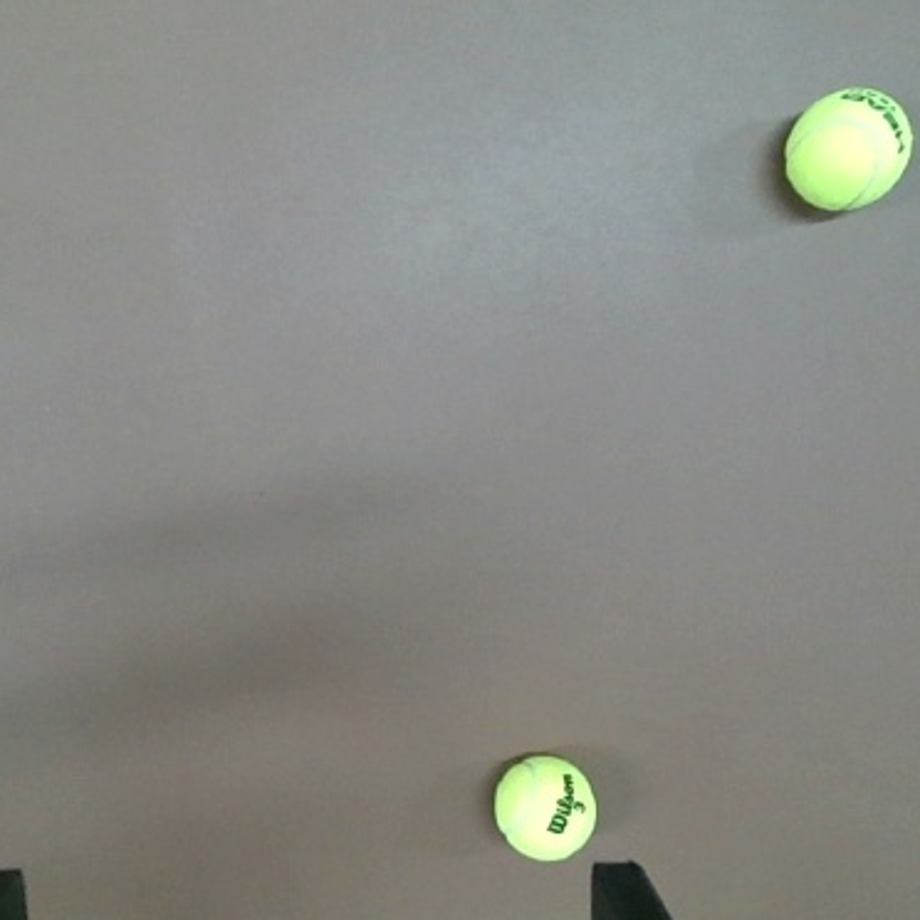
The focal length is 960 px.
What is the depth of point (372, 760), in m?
0.69
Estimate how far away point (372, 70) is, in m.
0.59
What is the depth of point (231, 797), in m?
0.70
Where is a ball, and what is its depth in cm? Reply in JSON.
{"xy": [849, 144], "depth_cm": 54.0}
